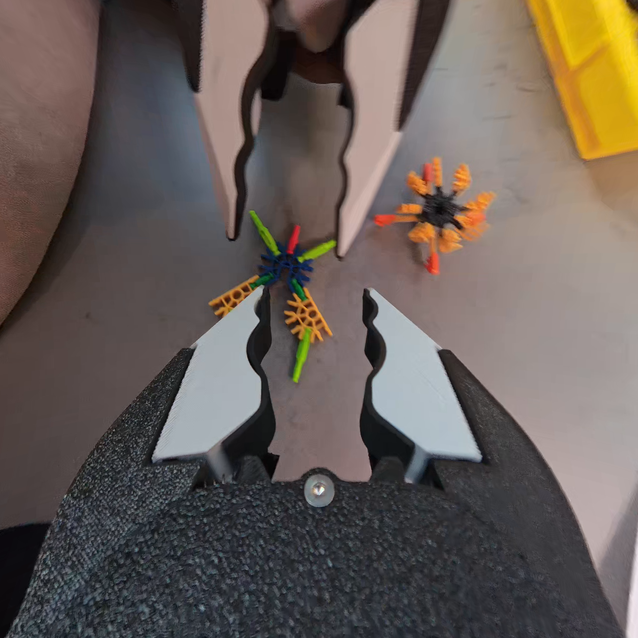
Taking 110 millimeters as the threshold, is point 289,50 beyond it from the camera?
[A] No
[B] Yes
B
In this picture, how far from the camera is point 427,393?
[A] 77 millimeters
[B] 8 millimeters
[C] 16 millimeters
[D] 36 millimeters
A
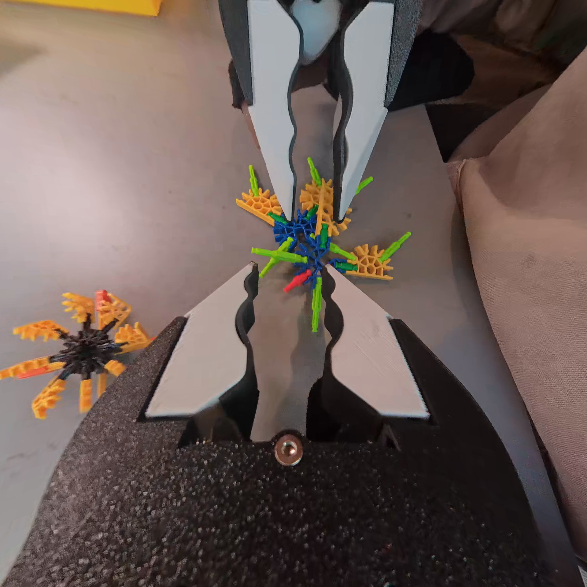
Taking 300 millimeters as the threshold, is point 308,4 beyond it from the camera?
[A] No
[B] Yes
A
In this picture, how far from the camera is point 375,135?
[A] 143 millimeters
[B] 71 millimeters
A
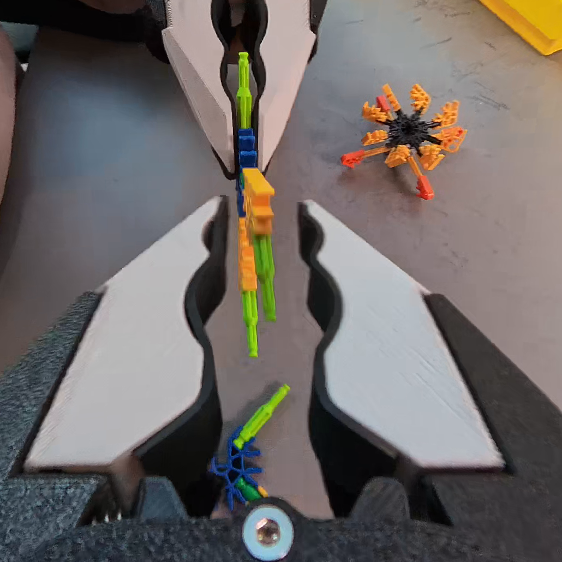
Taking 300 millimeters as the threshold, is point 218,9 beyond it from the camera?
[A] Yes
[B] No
B
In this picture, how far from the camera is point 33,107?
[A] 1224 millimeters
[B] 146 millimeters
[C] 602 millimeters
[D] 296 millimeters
D
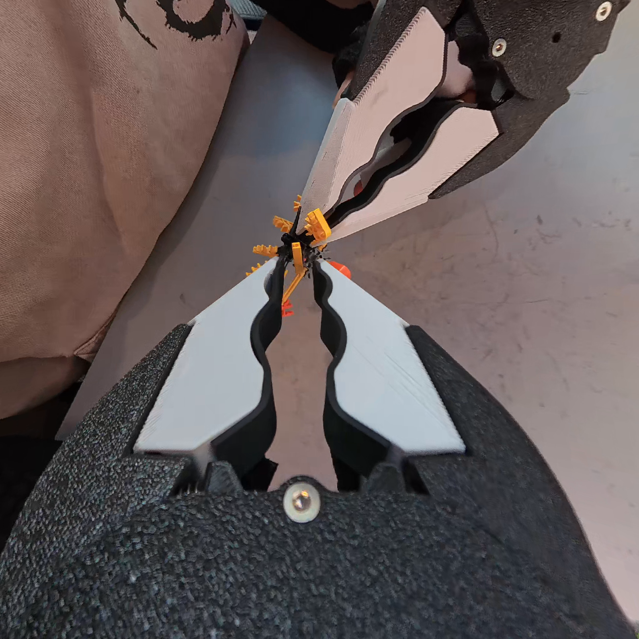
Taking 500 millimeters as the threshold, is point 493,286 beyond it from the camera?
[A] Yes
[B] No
B
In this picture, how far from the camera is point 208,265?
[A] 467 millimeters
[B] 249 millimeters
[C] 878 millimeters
B
